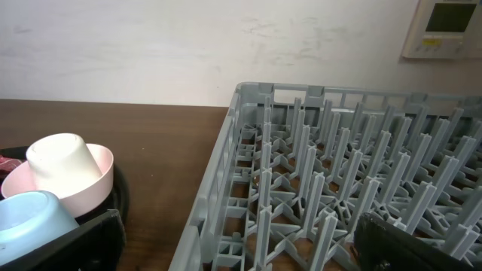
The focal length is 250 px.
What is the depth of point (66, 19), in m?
0.543
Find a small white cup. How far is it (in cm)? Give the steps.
Position in the image: (65, 172)
Edges: (48, 136), (74, 192)
Apparent size = sqrt((74 - 48)^2 + (192 - 136)^2) = 62 px
Physical size ≈ 7.5 cm
Distance from the camera = focal length * physical size / apparent size = 250 * 7.5 / 62 = 30.2 cm
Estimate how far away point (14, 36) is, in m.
0.567
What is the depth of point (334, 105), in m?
0.495
